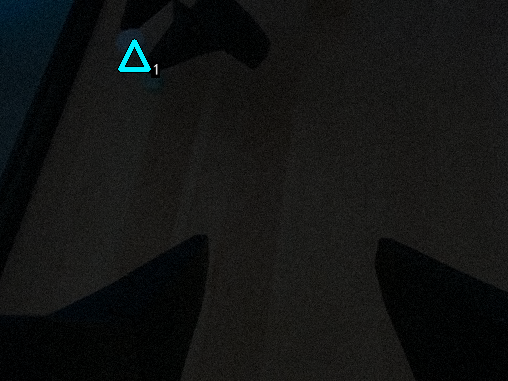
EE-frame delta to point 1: 13 cm left; 7 cm up; 24 cm forward
